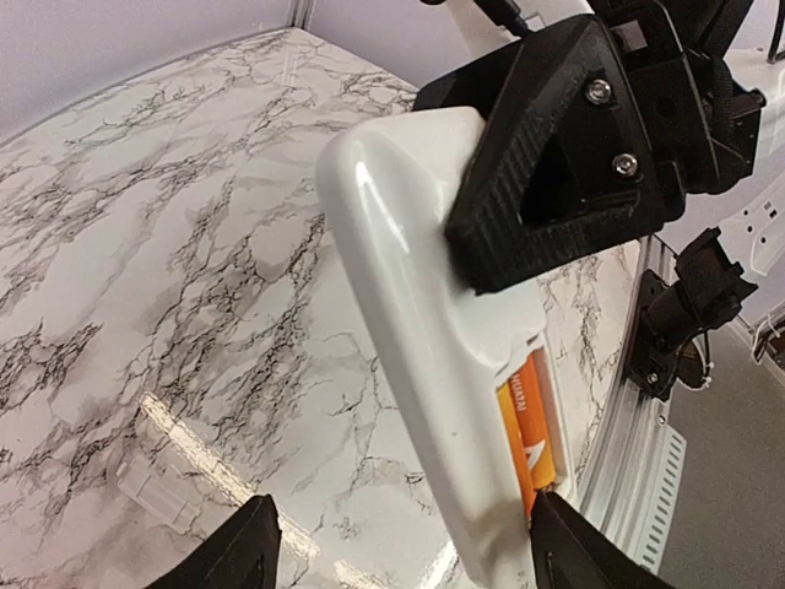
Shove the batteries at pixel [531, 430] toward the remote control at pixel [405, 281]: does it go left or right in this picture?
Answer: left
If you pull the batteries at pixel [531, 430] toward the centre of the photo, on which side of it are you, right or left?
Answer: left
